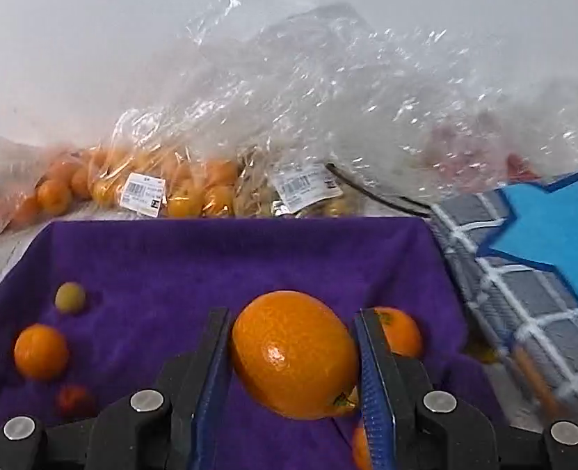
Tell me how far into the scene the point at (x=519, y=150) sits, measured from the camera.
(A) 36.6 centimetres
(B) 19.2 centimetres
A
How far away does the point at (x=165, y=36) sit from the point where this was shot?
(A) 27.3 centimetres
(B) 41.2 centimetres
B
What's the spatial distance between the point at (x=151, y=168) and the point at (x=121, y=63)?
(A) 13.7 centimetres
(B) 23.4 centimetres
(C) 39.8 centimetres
A
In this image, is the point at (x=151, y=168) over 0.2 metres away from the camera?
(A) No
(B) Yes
B
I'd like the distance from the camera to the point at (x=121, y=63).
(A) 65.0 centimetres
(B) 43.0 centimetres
B
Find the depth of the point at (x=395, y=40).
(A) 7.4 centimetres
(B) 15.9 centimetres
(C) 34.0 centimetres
C
